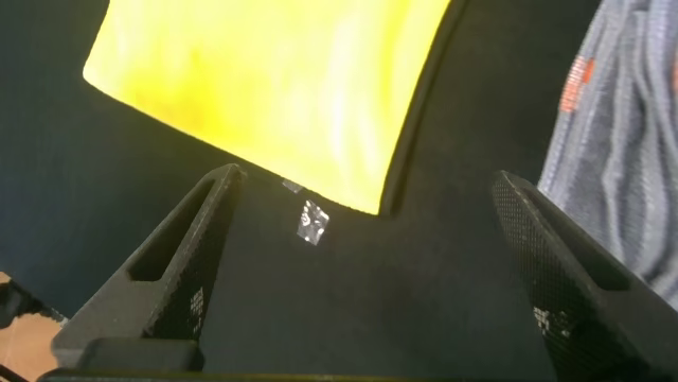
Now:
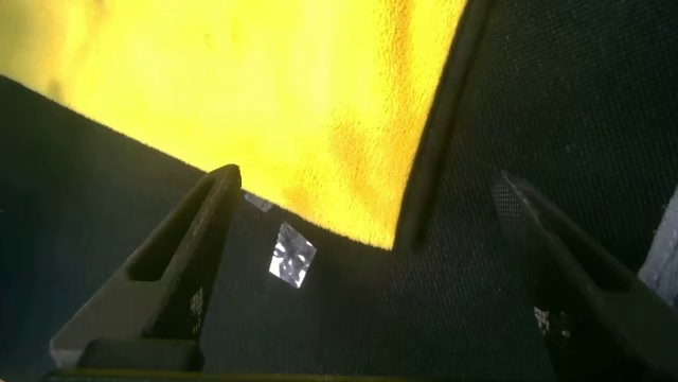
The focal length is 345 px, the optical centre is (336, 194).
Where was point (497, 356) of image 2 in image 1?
[447, 283]
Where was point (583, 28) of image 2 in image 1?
[488, 78]
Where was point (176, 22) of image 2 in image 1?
[242, 71]
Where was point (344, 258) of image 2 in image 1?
[347, 222]
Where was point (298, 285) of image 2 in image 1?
[315, 244]
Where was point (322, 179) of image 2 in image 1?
[333, 169]
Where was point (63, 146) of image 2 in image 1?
[153, 152]
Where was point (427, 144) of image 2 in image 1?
[399, 146]
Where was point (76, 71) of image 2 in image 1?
[170, 102]
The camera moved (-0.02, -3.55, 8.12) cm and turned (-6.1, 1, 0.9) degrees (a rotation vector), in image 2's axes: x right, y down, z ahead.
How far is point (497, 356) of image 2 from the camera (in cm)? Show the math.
In image 1: (447, 283)
Lens distortion: small
Corrected for the turn = (447, 283) rotated by (6.1, -1, -0.9) degrees = (439, 243)
Parallax in y = 243 - 356 = -113 px
Pixels from centre = 243 - 194 = 49 px
Depth = (focal length · move down - pixels from centre · move ahead) / parallax = (345 · (-3.55) - 49 · 8.12) / (-113) = (-1224.75 - 397.88) / (-113) = -1622.63 / (-113) = 14.4 cm
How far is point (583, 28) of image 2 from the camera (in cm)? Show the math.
In image 1: (488, 78)
Lens distortion: small
Corrected for the turn = (488, 78) rotated by (6.1, -1, -0.9) degrees = (485, 34)
Parallax in x = 485 - 583 = -98 px
Pixels from centre = 485 - 336 = 149 px
Depth = (focal length · move right - pixels from centre · move ahead) / parallax = (345 · (-0.02) - 149 · 8.12) / (-98) = (-6.9 - 1209.88) / (-98) = -1216.78 / (-98) = 12.4 cm
